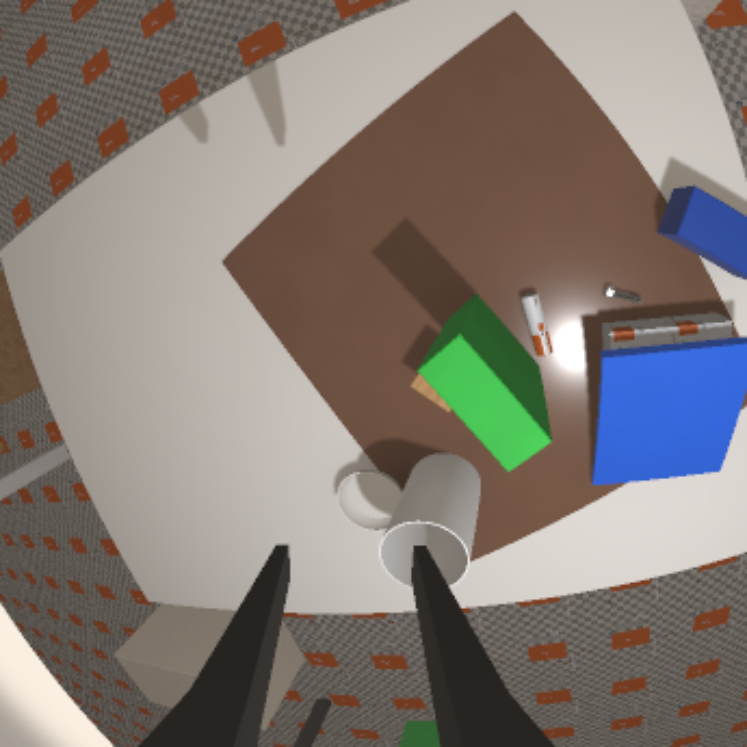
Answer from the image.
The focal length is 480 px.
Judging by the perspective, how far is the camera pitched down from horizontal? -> 66°.
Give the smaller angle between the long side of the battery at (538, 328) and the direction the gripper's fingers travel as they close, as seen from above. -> 69°.
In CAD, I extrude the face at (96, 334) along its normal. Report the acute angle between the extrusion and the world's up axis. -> 0°.
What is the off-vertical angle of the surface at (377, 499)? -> 90°.
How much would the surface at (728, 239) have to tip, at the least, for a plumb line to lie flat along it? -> 90°.
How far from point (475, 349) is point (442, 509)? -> 6 inches.
